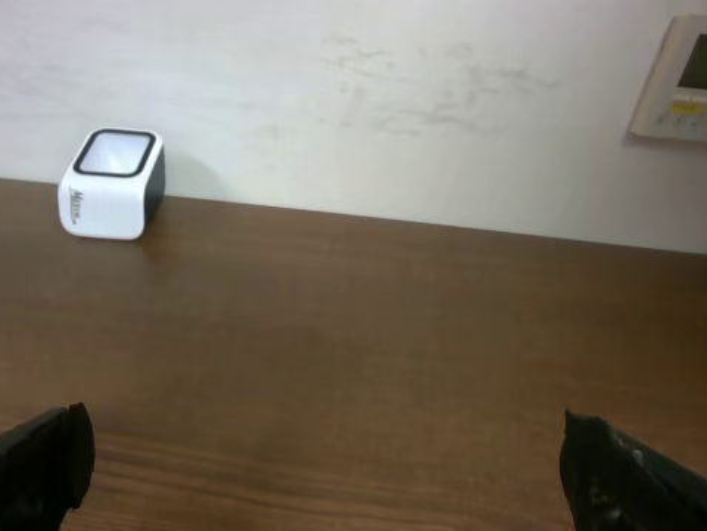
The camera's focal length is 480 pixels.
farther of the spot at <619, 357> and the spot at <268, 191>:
The spot at <268, 191>.
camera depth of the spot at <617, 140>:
60.0 cm.
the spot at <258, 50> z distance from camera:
54.4 cm.
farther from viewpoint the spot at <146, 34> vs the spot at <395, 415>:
The spot at <146, 34>.
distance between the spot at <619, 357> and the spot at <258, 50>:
48.7 cm.
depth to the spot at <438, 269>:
53.5 cm.
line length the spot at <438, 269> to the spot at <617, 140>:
28.1 cm.
